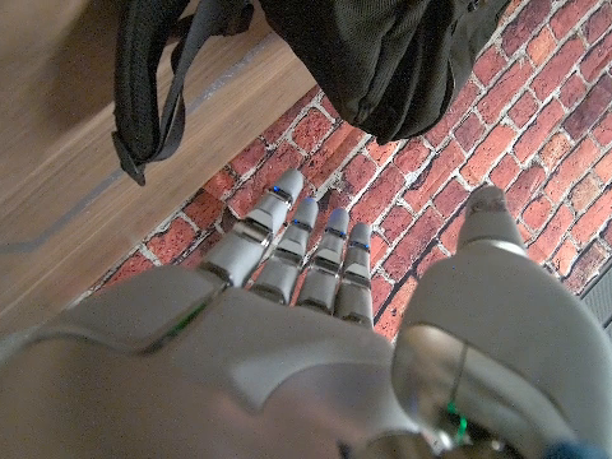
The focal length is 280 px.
Q1. Need depth of the point at (551, 216) from the camera. (in cm) A rough figure will do.
A1. 66 cm

Q2. Estimate the camera's range to the point at (374, 54). (in cm) A rough figure will do.
A2. 20 cm

Q3. Identify the one closer to the camera: the point at (597, 194) or the point at (66, 82).
A3. The point at (66, 82)

Q4. Which lies at the greater depth: the point at (458, 116) or the point at (115, 156)?
A4. The point at (458, 116)

Q5. How far away does the point at (339, 31) sit from the point where this was shot in cm? A rough figure will do.
A5. 19 cm

